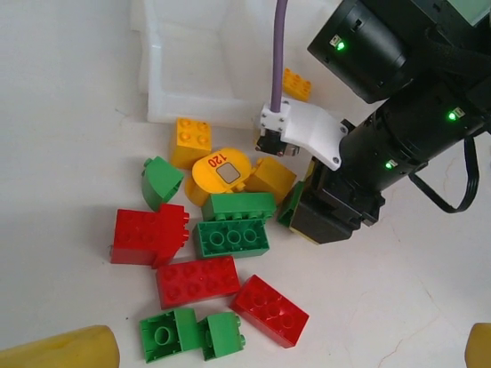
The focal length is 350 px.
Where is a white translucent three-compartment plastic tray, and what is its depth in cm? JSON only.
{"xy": [206, 66], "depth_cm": 41.6}
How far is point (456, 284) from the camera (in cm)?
46.0
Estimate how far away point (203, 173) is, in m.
0.32
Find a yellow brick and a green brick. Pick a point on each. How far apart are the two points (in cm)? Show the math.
Yellow brick: pixel (190, 146), depth ≈ 31.6 cm
Green brick: pixel (240, 239), depth ≈ 31.5 cm
Offset in the image plane ≈ 9.6 cm
Depth offset = 31.6 - 31.5 = 0.1 cm
Distance = sqrt(offset in the image plane^2 + depth offset^2) = sqrt(9.6^2 + 0.1^2) = 9.6 cm
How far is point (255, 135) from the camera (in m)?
0.29
